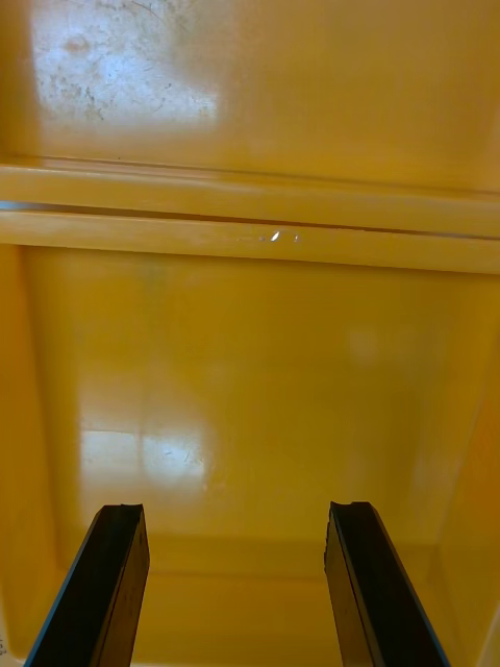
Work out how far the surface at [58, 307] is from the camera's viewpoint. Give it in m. I'd estimate 0.255 meters.
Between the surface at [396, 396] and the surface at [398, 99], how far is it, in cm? Somewhere around 18.1 centimeters.
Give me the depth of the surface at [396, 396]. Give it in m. Somewhere near 0.277 meters.
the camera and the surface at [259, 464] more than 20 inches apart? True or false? False
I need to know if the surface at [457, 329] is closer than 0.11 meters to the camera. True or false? False
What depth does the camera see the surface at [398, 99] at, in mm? About 218 millimeters.
